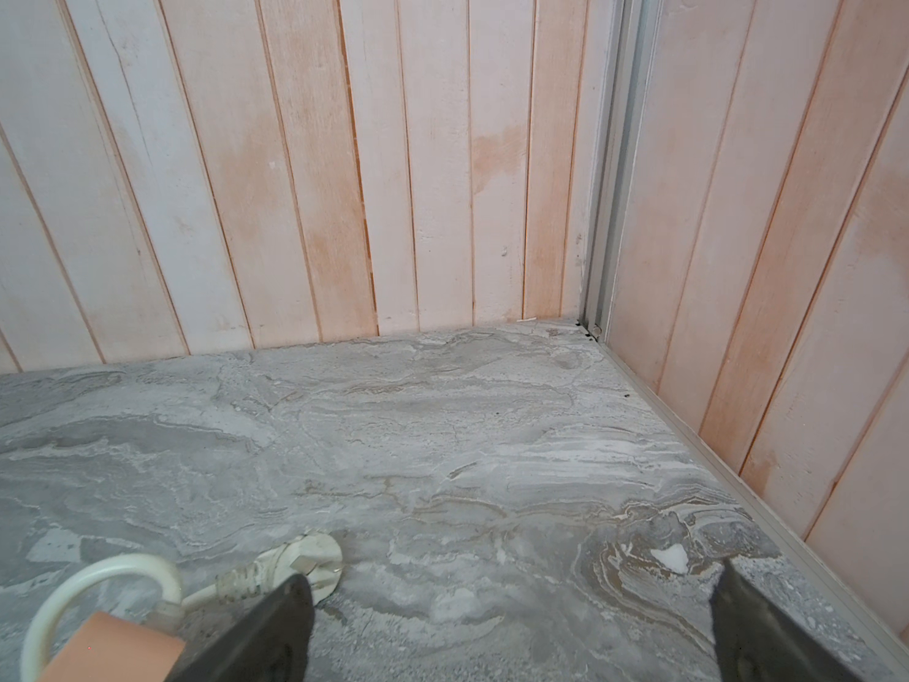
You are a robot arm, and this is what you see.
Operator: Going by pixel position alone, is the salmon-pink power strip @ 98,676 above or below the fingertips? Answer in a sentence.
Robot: The salmon-pink power strip @ 98,676 appears below the fingertips in the picture.
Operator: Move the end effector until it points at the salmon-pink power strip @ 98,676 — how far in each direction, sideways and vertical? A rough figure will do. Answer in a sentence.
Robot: For the TCP to aim directly at the salmon-pink power strip @ 98,676, the required in-plane correction is 132 millimeters to the left and 53 millimeters down.
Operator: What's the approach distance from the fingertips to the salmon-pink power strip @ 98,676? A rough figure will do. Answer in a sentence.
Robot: Projected onto the approach axis, the distance from the fingertips to the salmon-pink power strip @ 98,676 comes to 11 millimeters.
